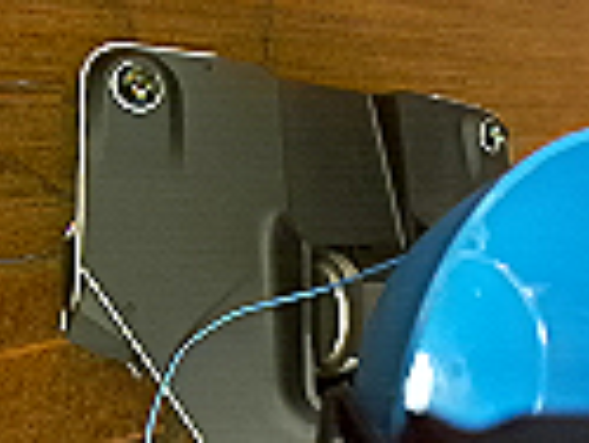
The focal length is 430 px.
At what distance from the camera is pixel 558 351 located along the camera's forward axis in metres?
0.173

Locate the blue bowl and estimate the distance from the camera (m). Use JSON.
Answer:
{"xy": [553, 294], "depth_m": 0.172}

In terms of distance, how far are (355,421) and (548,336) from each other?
0.106 meters

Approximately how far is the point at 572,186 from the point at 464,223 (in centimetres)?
5.7

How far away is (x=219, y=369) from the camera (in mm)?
421

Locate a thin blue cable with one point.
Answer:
[294, 294]

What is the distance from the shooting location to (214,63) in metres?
0.494

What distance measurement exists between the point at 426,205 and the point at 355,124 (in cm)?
15.4

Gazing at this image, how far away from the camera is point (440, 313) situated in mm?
170

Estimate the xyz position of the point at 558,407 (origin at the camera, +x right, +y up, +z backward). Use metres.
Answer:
(0.103, -0.073, -0.170)

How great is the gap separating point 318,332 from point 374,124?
34.7 cm

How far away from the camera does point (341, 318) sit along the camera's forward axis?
1.347ft

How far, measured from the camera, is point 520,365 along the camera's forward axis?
0.571ft

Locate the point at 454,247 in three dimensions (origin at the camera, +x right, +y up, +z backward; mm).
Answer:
(44, -7, -118)

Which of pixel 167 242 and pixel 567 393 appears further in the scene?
pixel 167 242

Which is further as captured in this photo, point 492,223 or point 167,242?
point 167,242

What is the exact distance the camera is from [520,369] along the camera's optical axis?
17.4 cm

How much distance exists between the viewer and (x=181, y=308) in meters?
0.420
